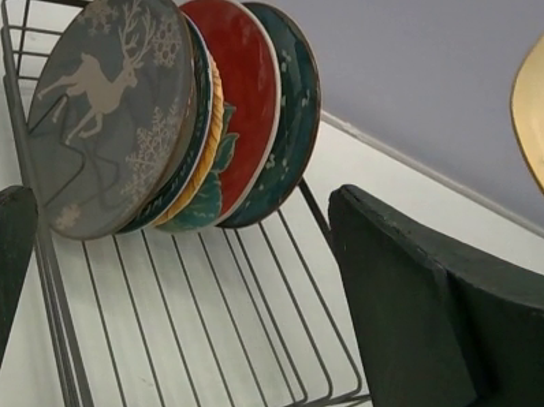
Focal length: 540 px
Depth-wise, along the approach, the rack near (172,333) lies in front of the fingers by 7.5 cm.
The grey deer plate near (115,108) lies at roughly 41.7 cm from the camera.
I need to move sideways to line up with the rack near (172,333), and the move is 2.0 cm left.
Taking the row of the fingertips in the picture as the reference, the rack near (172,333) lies below it.
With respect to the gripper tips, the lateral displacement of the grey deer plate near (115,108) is 6.2 cm left.
